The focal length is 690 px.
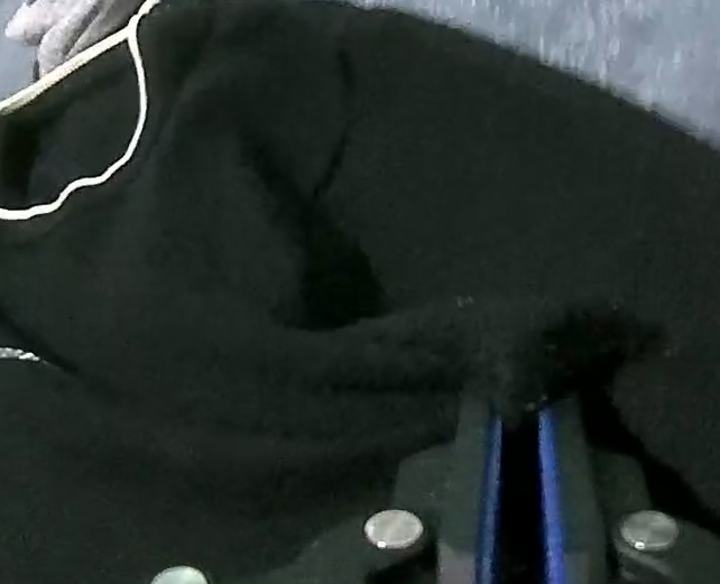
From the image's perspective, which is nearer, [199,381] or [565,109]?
[565,109]

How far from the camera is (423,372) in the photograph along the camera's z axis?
5.76 inches

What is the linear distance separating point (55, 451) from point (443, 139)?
172mm

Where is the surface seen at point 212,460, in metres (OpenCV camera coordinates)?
(-0.040, 0.044, 0.177)

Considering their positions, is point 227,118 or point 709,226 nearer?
point 709,226

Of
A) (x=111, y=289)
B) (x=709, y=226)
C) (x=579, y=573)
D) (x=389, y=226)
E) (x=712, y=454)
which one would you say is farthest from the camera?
(x=111, y=289)

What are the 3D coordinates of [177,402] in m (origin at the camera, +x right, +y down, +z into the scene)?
(-0.054, 0.032, 0.194)

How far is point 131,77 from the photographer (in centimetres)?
32.4

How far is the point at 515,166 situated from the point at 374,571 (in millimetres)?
110

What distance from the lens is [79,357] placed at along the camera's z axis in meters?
0.240

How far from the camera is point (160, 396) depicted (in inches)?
7.90

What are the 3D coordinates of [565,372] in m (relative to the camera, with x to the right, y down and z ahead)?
(0.035, 0.014, 0.115)

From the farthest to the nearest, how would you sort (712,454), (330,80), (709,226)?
(330,80)
(709,226)
(712,454)

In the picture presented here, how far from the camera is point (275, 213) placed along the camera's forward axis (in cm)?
19.9

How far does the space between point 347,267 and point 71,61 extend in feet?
0.862

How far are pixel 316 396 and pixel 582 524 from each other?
0.311ft

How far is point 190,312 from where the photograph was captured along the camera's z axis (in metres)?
0.203

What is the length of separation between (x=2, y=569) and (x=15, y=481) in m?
0.035

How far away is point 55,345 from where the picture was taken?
25.2cm

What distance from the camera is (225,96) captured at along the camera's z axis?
8.87 inches

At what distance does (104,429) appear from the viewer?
213 millimetres

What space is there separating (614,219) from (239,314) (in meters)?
0.104
